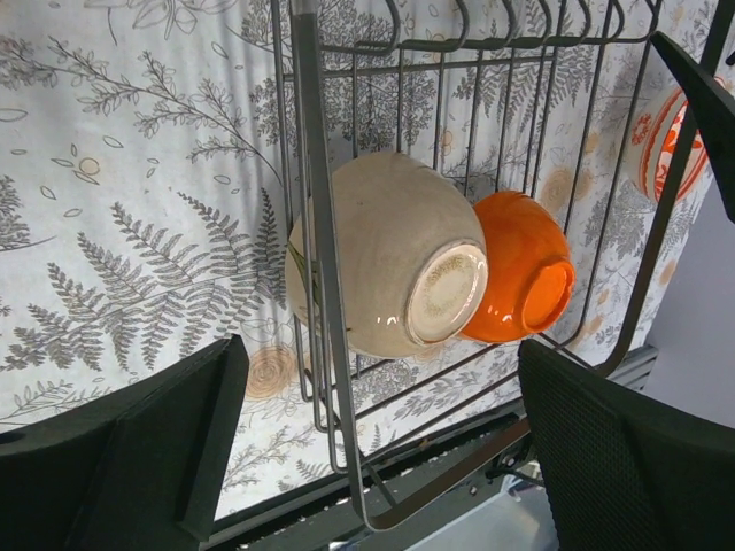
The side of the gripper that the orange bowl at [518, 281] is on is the right.
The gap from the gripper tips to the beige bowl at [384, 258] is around 8.3 centimeters.
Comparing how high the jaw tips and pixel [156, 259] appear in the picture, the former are lower.
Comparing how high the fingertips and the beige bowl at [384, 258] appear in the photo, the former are lower.
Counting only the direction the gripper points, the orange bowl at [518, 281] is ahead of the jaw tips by 12.1 centimeters.
